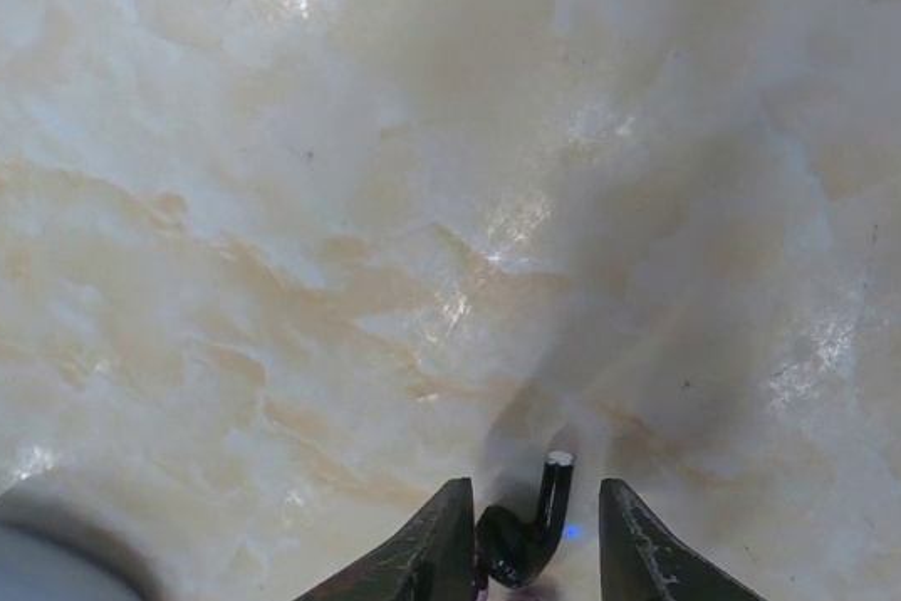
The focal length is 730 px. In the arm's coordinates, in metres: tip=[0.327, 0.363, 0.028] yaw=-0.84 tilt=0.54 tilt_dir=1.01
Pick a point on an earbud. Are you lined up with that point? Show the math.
Earbud: pixel (517, 544)
Where the gripper would land: (541, 480)
Offset right in the picture: about -0.005 m
Offset up in the picture: about -0.014 m
Picture right, in the arm's axes = (cos(yaw), sin(yaw)) = (cos(-0.84), sin(-0.84)) = (0.667, -0.745)
Picture up, in the arm's axes = (-sin(yaw), cos(yaw)) = (0.745, 0.667)
Move = offset right * picture right + offset up * picture up = -0.005 * (0.667, -0.745) + (-0.014) * (0.745, 0.667) = (-0.014, -0.006) m
New position = tip + move = (0.327, 0.363) + (-0.014, -0.006) = (0.313, 0.357) m
Length of the move = sqrt((-0.014)^2 + (-0.006)^2) = 0.015 m
Lined up (within 0.02 m)? 0.015 < 0.02, so yes
